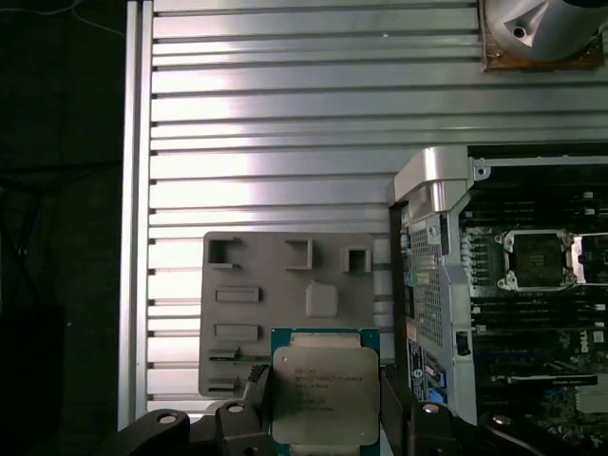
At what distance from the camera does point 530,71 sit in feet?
1.653

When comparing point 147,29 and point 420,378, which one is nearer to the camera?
point 420,378

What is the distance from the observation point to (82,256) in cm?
133.1

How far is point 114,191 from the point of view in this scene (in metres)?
1.343

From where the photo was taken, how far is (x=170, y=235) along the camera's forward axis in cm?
49.5

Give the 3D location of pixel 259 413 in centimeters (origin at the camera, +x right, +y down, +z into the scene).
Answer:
(-1.3, 5.5, 11.5)

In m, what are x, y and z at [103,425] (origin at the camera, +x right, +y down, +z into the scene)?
(-0.681, 0.655, 1.268)

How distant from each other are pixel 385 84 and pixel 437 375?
0.370m

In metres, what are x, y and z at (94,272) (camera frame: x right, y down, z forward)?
(-0.738, 0.138, 1.324)

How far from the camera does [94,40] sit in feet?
4.650

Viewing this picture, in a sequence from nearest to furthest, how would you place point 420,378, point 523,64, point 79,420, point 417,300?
point 417,300, point 420,378, point 523,64, point 79,420

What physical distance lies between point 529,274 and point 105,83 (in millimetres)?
1504

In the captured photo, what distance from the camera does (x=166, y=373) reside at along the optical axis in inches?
18.82

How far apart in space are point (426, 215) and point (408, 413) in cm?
28.2

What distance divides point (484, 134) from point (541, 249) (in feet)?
0.540

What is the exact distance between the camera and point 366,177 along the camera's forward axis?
0.496 meters

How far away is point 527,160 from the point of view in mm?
323

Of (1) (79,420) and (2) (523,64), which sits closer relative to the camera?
(2) (523,64)

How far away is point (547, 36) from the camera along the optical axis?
0.462m

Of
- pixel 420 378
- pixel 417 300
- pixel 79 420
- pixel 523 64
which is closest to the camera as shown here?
pixel 417 300

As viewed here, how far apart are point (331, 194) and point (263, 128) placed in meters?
0.126

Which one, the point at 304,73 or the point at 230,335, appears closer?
the point at 230,335

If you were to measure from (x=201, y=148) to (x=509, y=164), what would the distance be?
1.203ft
